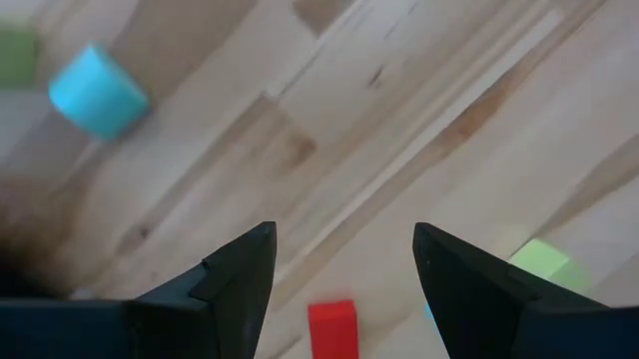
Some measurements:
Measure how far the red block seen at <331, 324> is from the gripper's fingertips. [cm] 12.5
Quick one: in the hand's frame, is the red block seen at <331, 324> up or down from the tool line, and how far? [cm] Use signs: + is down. 10.4
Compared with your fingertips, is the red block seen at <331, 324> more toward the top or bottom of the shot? bottom
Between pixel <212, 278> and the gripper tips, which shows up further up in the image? the gripper tips
